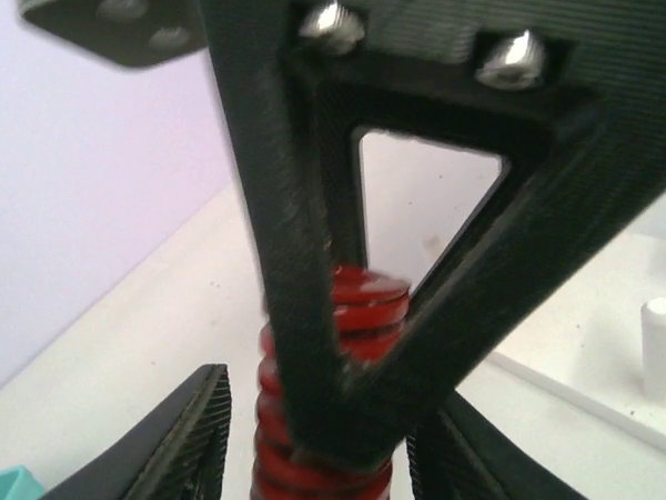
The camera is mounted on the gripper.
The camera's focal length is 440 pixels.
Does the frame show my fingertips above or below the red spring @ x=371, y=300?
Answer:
below
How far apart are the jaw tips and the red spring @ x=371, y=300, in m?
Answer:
0.036 m
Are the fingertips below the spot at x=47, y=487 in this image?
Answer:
no
